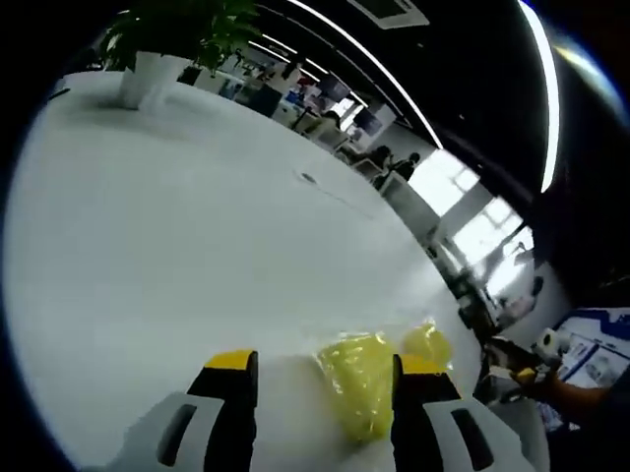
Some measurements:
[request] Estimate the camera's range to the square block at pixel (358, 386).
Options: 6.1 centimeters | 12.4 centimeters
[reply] 12.4 centimeters
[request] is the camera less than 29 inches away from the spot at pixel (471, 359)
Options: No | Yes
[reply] Yes
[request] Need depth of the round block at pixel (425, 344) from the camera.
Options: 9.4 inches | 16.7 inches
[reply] 9.4 inches
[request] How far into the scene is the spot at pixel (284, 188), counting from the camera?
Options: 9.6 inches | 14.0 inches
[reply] 14.0 inches
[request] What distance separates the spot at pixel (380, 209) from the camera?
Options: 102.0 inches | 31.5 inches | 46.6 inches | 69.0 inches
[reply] 31.5 inches
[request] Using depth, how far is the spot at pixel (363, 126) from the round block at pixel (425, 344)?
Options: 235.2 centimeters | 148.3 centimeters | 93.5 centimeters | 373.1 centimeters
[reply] 373.1 centimeters
